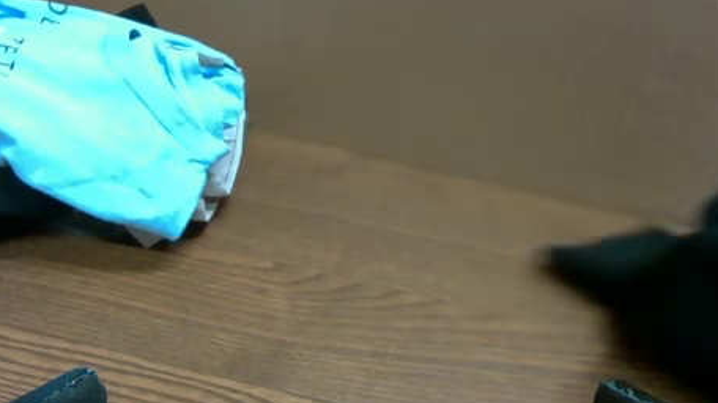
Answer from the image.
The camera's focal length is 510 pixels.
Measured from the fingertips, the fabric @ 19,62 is 36.5 centimetres away.
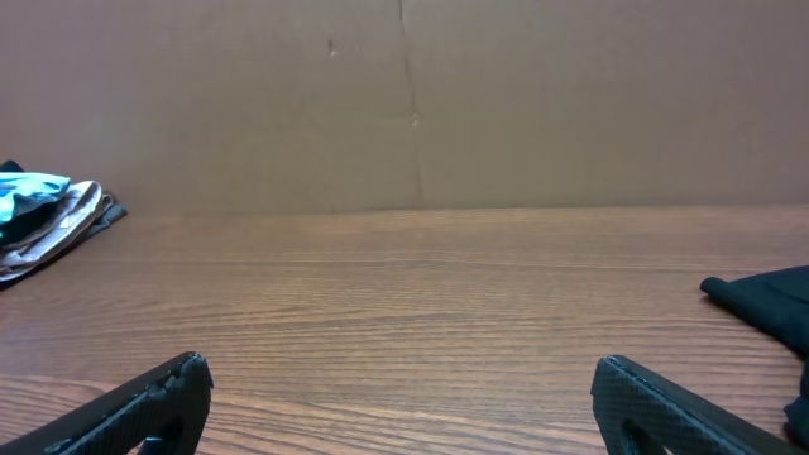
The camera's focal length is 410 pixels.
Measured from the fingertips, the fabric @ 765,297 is 41.6 centimetres away.
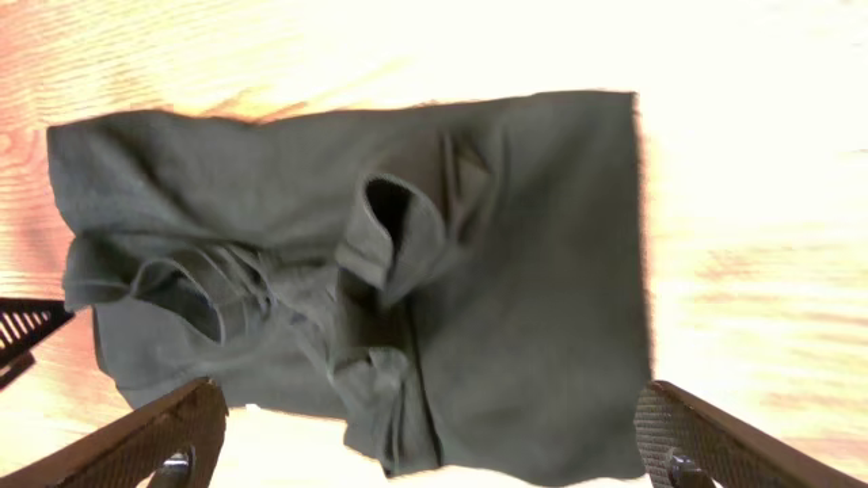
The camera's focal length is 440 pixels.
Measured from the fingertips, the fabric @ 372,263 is 10.1 centimetres away.
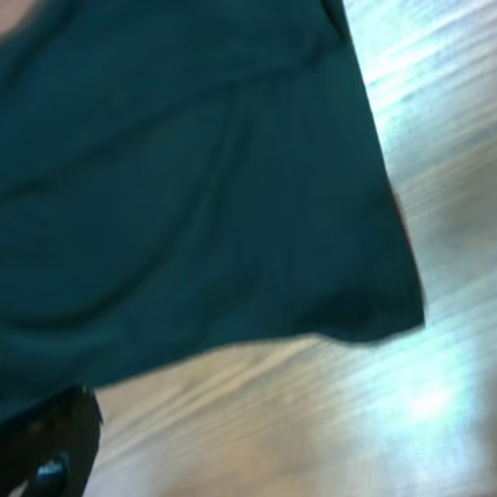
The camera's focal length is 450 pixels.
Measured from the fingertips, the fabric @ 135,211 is 31.8 centimetres away.
